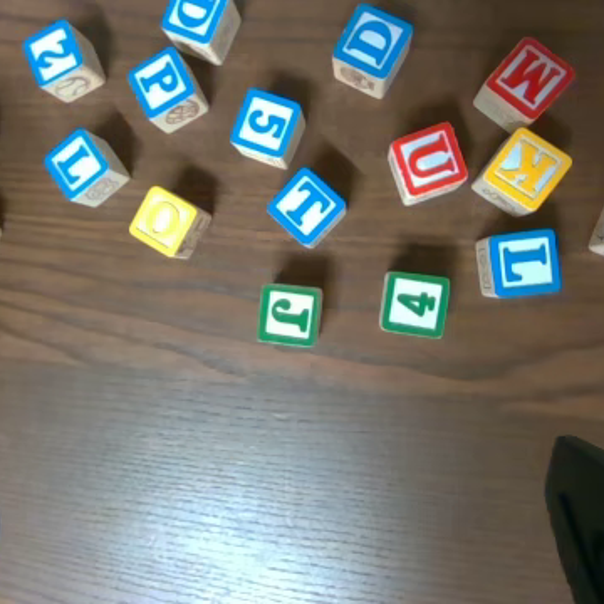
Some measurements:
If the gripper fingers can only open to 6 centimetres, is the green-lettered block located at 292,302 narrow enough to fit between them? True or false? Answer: true
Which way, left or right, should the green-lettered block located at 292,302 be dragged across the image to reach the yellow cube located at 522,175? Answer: right
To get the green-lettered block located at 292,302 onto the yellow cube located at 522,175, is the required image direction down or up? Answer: up
